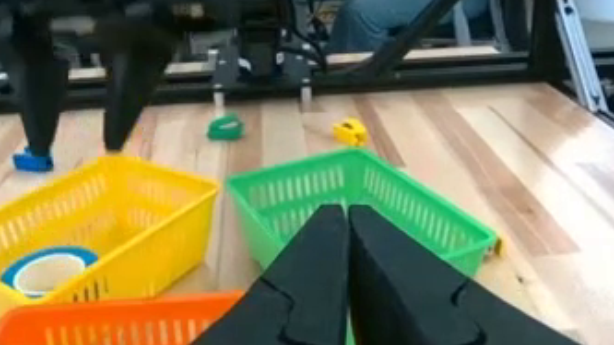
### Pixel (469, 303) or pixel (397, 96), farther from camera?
pixel (397, 96)

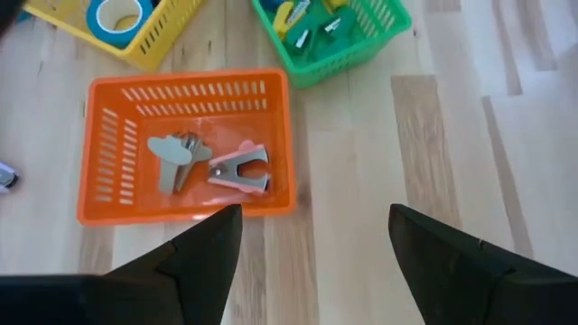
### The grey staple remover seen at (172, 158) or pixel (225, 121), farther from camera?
pixel (225, 121)

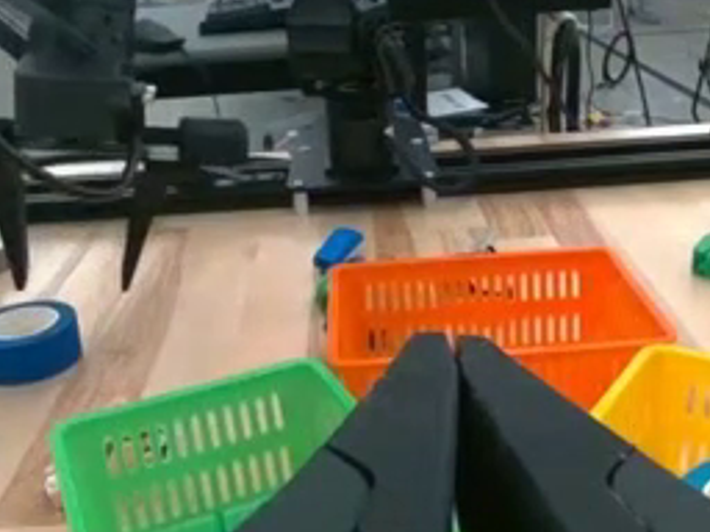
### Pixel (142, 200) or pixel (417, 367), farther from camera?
pixel (142, 200)

